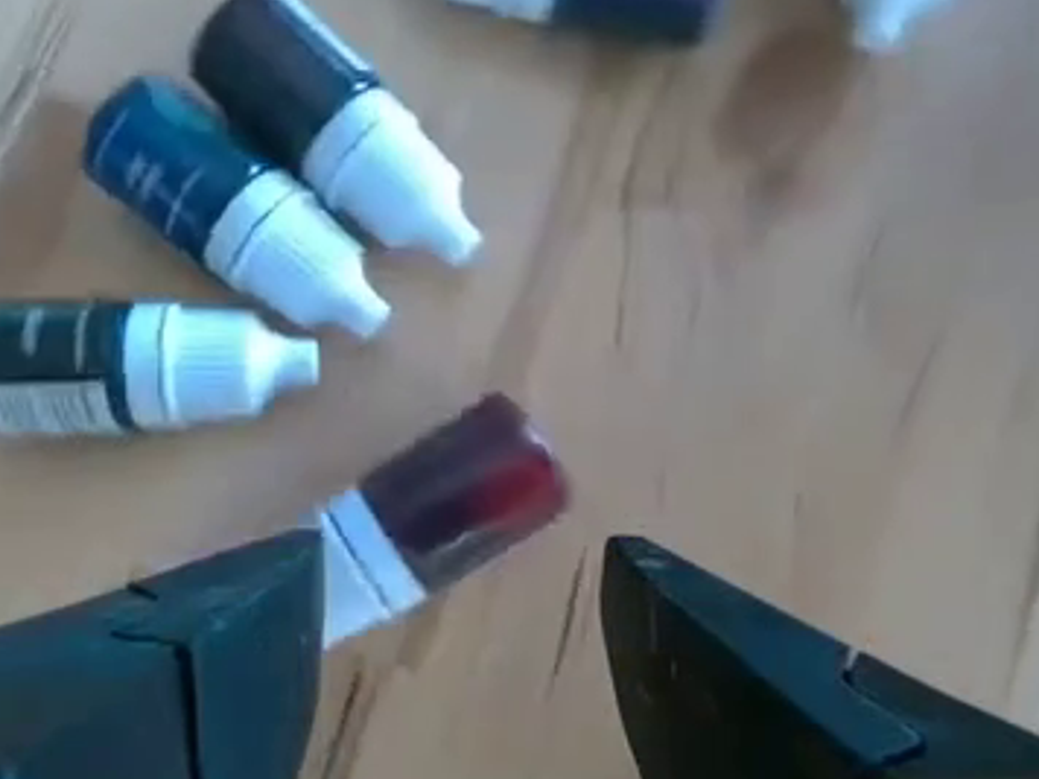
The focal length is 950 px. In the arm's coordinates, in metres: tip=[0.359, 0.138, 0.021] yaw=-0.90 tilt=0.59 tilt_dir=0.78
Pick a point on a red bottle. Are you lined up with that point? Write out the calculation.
Red bottle: at (456, 503)
Where the gripper would land: (476, 578)
Error right in the picture ≈ -0.002 m
Error up in the picture ≈ 0.009 m
Picture right, in the arm's axes = (cos(yaw), sin(yaw)) = (cos(-0.90), sin(-0.90)) = (0.622, -0.783)
Picture up, in the arm's axes = (-sin(yaw), cos(yaw)) = (0.783, 0.622)
Move = error right · picture right + error up · picture up = -0.002 · (0.622, -0.783) + 0.009 · (0.783, 0.622) = (0.006, 0.007) m
Goal = tip + move = (0.359, 0.138) + (0.006, 0.007) = (0.365, 0.145) m
Distance to move = √(0.006² + 0.007²) = 0.009 m
Lined up (within 0.02 m)? 0.009 < 0.02, so yes
